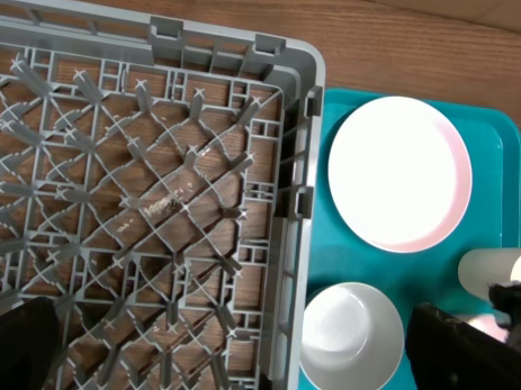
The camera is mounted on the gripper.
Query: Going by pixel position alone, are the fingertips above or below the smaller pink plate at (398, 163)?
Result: below
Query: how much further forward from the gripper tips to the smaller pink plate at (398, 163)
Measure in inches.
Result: ~13.7 inches
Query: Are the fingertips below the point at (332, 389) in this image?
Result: no
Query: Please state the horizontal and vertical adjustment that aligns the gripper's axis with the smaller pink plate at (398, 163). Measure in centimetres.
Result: right by 20.3 centimetres, down by 9.8 centimetres
